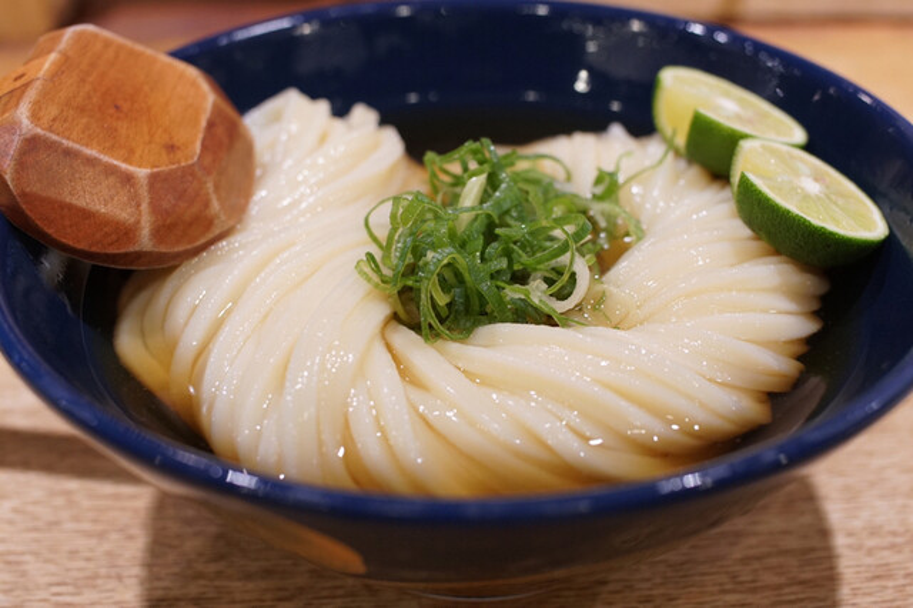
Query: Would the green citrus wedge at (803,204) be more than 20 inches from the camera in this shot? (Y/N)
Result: N
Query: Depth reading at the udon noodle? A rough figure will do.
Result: 10 inches
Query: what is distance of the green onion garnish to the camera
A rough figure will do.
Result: 11 inches
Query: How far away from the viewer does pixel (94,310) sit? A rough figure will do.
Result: 11 inches
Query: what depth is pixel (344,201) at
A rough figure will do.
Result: 12 inches
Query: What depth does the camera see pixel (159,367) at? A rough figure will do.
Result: 11 inches
